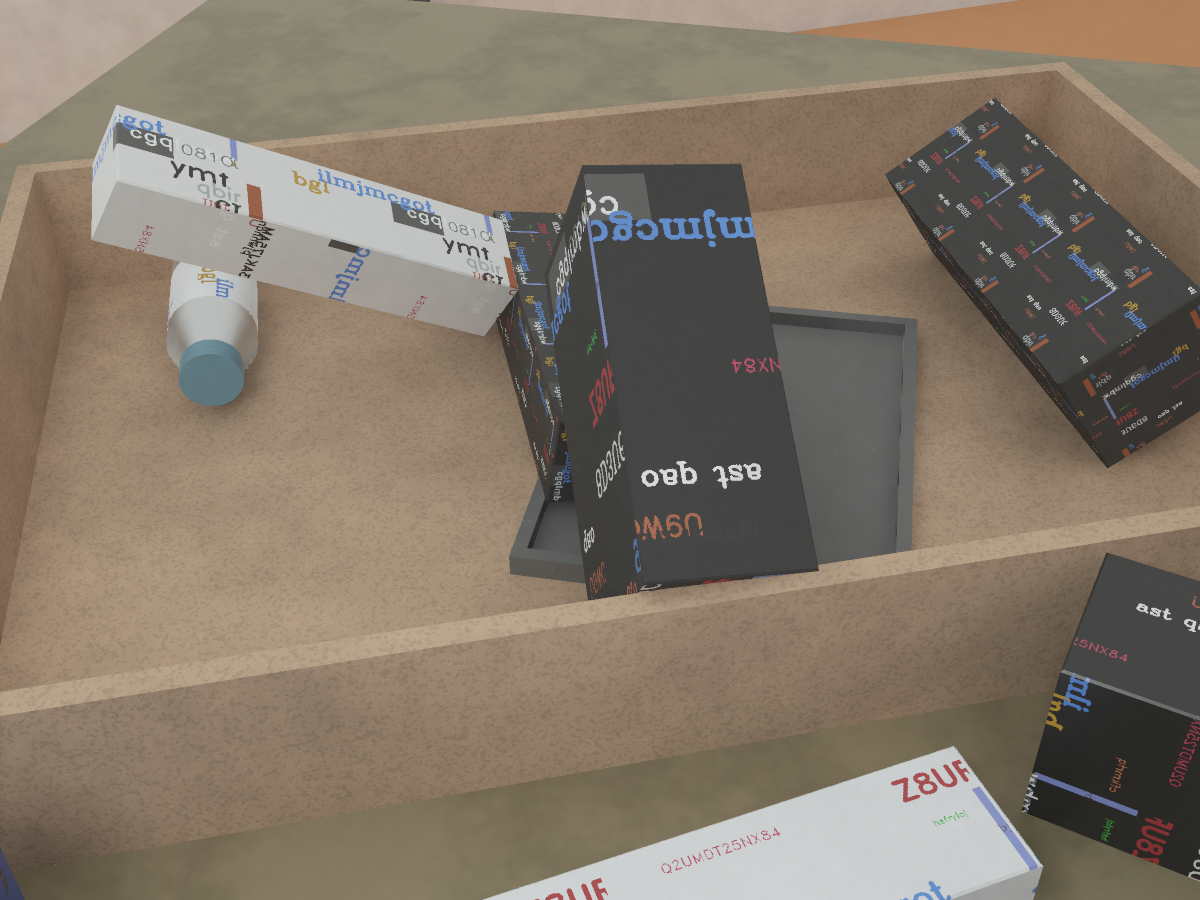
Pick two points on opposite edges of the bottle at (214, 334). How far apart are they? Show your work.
Physical size ≈ 4.3 cm
Edge pixels: (167, 331), (257, 338)
Size in pixels = √((257 − 167)² + (338 − 331)²) = 90 px
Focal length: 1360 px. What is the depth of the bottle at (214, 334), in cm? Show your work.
Distance = focal length × physical size ÷ size in pixels = 1360 × 4.3 ÷ 90 = 65.0 cm
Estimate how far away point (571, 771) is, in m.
0.49
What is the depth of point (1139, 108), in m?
0.94
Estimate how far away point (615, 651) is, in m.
0.46
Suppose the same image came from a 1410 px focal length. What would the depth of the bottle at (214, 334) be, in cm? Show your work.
Distance = focal length × physical size ÷ size in pixels = 1410 × 4.3 ÷ 90 = 67.4 cm
